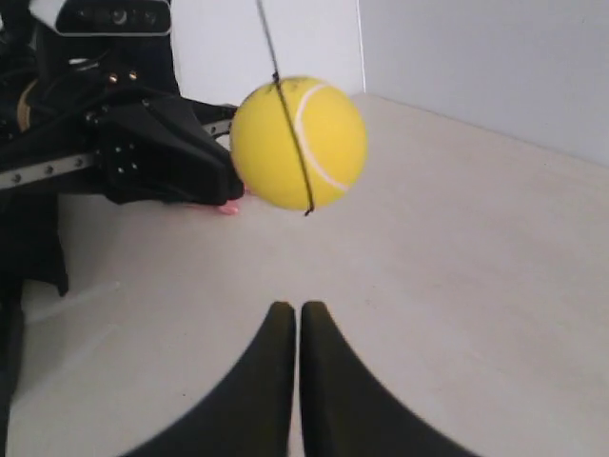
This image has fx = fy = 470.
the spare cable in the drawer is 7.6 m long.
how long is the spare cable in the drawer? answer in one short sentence the spare cable is 7.6 m long.
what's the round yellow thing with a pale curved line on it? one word ball
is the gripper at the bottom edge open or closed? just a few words closed or nearly closed
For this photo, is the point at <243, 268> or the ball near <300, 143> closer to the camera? The ball near <300, 143>
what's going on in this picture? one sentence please a yellow ball with a pale curved line sits up against a black mechanical hand, above a plain light surface, with dark gripper tips poking in at the bottom.
